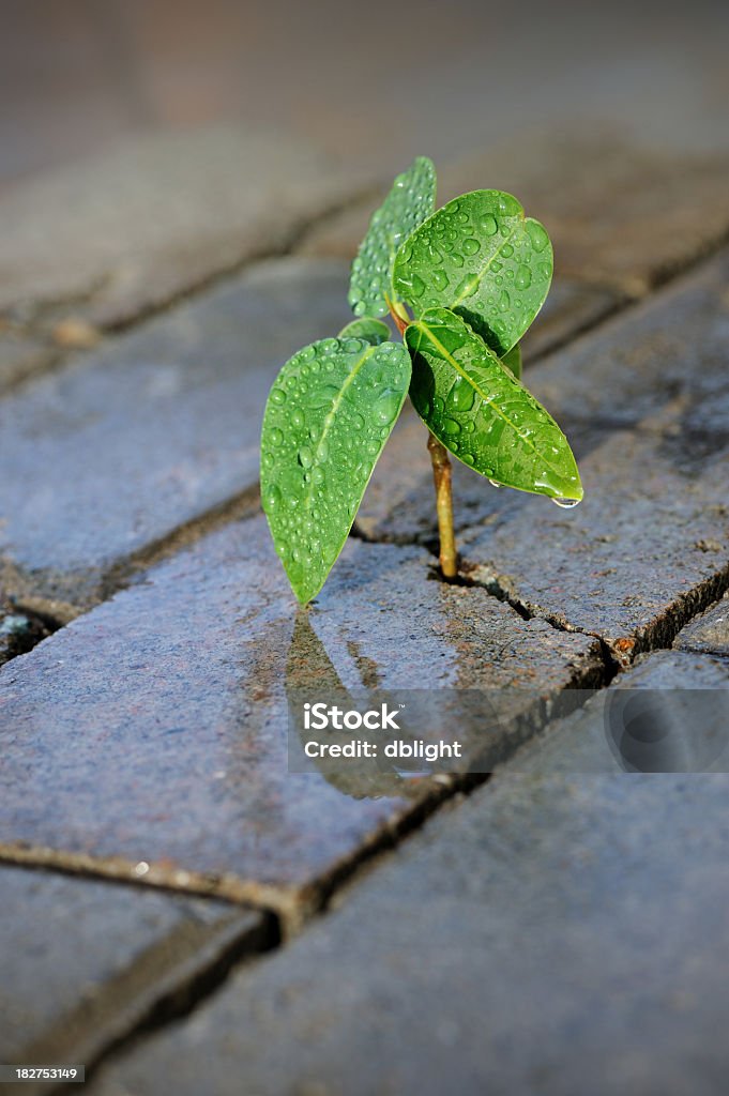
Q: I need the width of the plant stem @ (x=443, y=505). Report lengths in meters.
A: 0.005
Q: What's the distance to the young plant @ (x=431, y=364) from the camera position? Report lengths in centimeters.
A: 48.3
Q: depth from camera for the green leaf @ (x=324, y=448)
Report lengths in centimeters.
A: 47.8
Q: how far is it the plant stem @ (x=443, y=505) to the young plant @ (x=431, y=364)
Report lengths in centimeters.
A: 5.3
